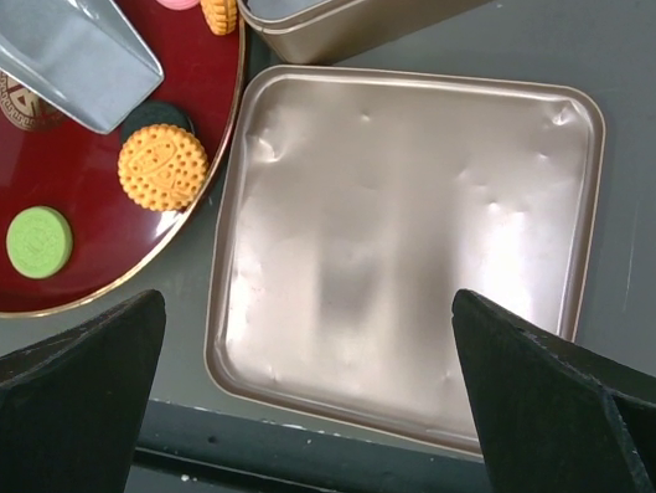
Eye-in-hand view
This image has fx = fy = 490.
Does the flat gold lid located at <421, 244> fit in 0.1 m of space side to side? No.
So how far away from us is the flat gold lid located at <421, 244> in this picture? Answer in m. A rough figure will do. 0.26
